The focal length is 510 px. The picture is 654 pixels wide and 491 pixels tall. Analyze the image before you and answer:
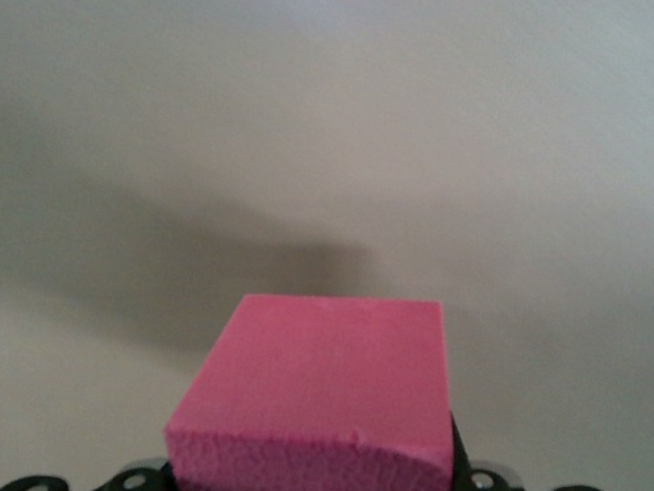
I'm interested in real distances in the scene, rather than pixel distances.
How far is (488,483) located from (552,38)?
0.135m

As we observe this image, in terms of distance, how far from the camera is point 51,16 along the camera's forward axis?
6.99 inches

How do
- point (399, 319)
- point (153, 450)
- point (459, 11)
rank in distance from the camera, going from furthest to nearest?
point (153, 450) → point (459, 11) → point (399, 319)

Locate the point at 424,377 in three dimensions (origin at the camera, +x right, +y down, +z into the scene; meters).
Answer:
(0.023, 0.031, 0.118)

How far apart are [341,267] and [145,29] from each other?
0.108m

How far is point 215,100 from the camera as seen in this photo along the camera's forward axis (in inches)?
7.15

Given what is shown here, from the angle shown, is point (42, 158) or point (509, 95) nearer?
point (509, 95)

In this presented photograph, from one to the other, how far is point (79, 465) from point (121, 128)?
17.5 centimetres

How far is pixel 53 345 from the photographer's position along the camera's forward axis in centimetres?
23.2

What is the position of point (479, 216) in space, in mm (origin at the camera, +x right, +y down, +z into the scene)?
(57, -11, 186)

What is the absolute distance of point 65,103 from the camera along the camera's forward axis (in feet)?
0.618

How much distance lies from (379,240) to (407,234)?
1.1 cm

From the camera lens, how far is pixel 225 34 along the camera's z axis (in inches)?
6.80

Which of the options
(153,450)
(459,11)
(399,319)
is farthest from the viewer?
(153,450)

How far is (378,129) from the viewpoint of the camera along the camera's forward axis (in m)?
0.179

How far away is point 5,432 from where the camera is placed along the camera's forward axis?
0.256 metres

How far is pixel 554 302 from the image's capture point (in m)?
0.196

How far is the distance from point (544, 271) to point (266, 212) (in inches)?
4.30

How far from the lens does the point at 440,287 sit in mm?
200

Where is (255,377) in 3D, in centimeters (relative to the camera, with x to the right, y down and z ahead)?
(-1.6, 3.1, 12.0)

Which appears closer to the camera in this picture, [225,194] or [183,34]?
[183,34]

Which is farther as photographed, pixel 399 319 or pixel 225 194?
pixel 225 194

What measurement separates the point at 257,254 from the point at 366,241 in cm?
4.3
